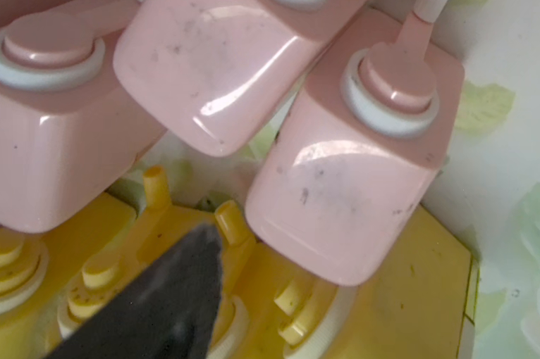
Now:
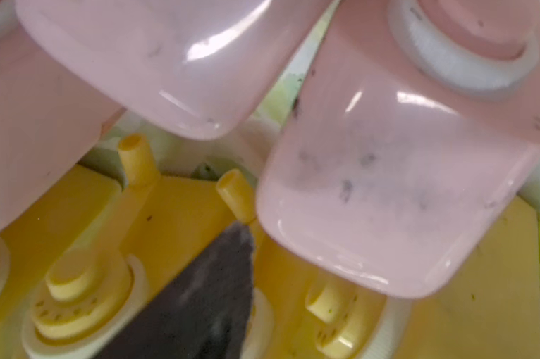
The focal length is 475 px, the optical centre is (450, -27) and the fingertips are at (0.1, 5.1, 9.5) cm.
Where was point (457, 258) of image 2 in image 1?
[380, 255]
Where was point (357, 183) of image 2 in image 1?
[312, 190]
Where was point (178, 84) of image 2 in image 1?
[206, 115]
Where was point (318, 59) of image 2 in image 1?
[293, 107]
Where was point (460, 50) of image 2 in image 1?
[382, 106]
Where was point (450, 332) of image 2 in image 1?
[379, 328]
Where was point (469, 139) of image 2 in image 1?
[385, 164]
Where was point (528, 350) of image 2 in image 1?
[443, 354]
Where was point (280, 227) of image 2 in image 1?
[259, 218]
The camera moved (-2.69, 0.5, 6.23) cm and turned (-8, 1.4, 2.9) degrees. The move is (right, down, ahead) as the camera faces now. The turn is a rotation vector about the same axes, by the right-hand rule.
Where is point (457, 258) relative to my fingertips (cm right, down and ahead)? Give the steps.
Same point in image 1: (380, 255)
Lens distortion: small, but non-square pixels can throw off triangulation
Depth ~ 10.9 cm
Right of the camera ~ 0.1 cm
Down from the camera ~ 6.1 cm
From the fingertips = (right, down, depth) - fingertips = (0.1, 6.1, 10.9) - (0.1, 5.1, 9.5) = (0.0, 1.0, 1.4) cm
Is that point where the fingertips would close? maybe
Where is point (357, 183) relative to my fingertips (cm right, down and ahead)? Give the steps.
Same point in image 1: (312, 190)
Lens distortion: small, but non-square pixels can throw off triangulation
Depth ~ 10.0 cm
Right of the camera ~ -2.0 cm
Down from the camera ~ 4.1 cm
From the fingertips = (right, down, depth) - fingertips = (-2.0, 4.1, 10.0) - (0.1, 5.1, 9.5) = (-2.1, -1.0, 0.5) cm
Is that point where the fingertips would close? maybe
